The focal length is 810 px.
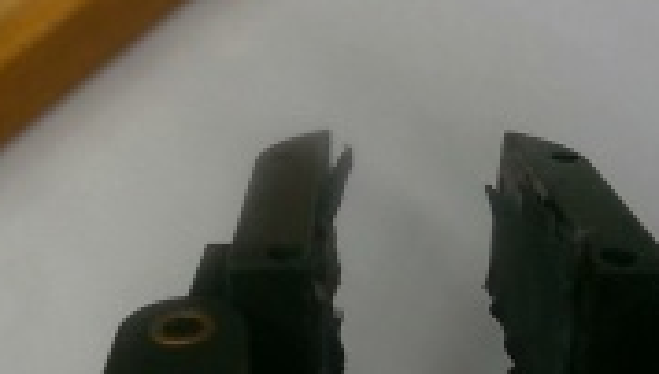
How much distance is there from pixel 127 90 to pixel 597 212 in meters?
0.119

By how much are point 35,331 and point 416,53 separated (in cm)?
9.5

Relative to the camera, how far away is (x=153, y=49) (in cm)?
17.8

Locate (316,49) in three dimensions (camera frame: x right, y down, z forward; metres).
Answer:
(-0.003, -0.030, 0.175)

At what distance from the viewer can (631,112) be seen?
0.530 feet

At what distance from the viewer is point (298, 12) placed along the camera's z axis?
7.11 inches

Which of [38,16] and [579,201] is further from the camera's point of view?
[38,16]

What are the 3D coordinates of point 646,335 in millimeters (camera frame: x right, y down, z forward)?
(29, 13, 73)

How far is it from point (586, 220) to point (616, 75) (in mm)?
97

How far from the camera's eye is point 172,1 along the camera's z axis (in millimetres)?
179

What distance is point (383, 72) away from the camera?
17.1cm

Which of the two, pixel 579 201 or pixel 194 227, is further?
pixel 194 227

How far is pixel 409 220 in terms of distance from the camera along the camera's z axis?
15.5 cm

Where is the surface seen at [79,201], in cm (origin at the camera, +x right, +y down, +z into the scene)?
(-5.0, 0.3, 16.2)

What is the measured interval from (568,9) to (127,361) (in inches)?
5.47

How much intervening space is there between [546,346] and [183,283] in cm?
8.5

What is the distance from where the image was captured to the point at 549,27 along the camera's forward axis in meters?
0.173

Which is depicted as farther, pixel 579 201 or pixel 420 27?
pixel 420 27

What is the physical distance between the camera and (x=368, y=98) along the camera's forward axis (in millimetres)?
168

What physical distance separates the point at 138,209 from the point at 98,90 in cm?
3.1

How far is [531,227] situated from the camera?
0.290ft
